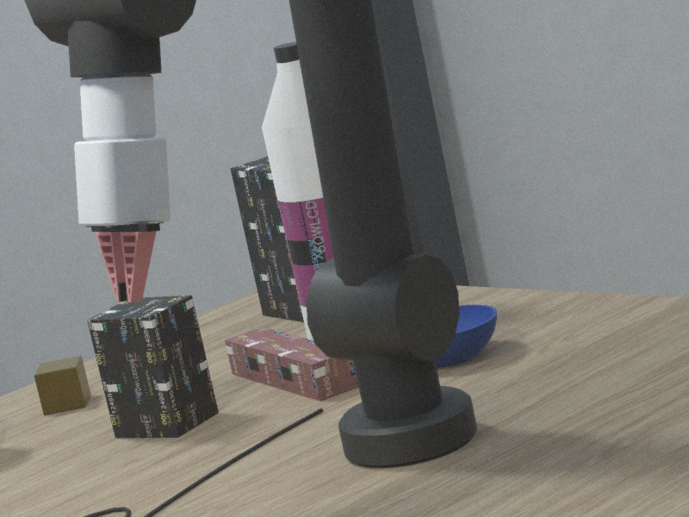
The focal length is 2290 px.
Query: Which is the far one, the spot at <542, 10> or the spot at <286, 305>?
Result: The spot at <542, 10>
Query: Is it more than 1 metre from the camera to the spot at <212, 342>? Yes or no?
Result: Yes
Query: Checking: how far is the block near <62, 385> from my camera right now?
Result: Roughly 2.34 metres
